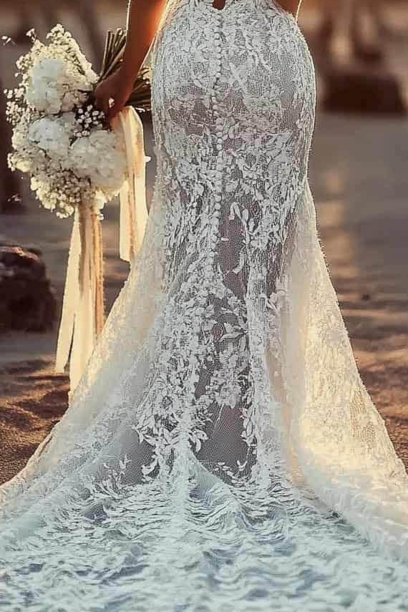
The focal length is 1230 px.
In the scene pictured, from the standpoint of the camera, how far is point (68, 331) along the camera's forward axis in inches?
181

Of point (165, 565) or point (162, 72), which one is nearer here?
point (165, 565)

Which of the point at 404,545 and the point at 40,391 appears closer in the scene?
the point at 404,545

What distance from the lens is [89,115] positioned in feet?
13.9

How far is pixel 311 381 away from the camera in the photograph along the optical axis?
4073mm

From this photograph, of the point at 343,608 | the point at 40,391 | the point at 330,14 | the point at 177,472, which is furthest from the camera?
the point at 330,14

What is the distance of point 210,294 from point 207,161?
1.43ft

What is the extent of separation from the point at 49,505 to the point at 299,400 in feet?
2.88

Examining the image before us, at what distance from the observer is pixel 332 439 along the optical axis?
401 cm

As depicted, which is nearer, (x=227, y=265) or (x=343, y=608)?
(x=343, y=608)

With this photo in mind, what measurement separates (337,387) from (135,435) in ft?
2.29

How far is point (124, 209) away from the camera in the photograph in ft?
15.0

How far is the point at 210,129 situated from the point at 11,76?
28027 millimetres

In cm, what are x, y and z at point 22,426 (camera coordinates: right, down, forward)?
(-75, 50, 512)

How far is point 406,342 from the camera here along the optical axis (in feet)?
21.7

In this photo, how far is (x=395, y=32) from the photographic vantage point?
194ft

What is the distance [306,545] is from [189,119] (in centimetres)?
143

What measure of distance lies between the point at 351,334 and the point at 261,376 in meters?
2.81

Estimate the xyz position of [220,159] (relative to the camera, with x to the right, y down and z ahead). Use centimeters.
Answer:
(5, -48, 402)

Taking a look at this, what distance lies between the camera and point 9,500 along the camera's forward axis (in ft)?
12.4

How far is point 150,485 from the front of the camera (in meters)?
3.86

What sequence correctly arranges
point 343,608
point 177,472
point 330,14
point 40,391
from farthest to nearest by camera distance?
point 330,14, point 40,391, point 177,472, point 343,608

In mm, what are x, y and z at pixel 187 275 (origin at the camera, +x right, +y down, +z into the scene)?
(-53, -99, 4054)
